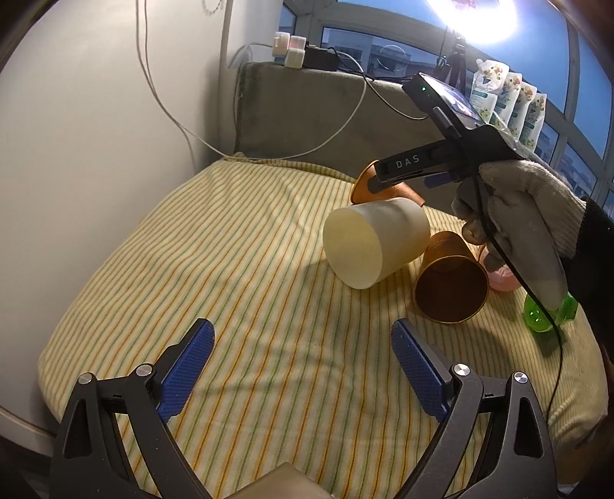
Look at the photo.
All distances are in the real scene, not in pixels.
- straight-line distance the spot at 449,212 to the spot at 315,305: 39.0 centimetres.
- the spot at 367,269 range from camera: 19.1 centimetres.
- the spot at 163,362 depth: 7.2 centimetres.
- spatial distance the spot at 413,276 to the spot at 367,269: 8.3 centimetres.
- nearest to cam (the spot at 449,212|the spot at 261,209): The spot at 261,209.
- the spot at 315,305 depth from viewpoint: 19.2 centimetres.
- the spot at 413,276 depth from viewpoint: 23.8 centimetres.
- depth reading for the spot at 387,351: 16.7 centimetres.
